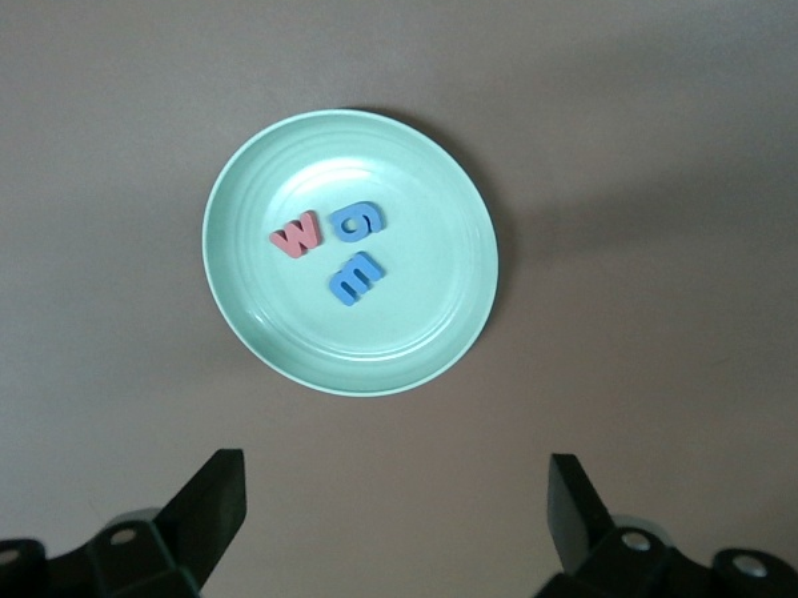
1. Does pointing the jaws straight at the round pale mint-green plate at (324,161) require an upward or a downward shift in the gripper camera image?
Up
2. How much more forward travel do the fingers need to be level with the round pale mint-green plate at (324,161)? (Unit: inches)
7.3 inches
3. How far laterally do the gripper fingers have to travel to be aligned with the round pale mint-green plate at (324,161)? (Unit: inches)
Left: 2.3 inches
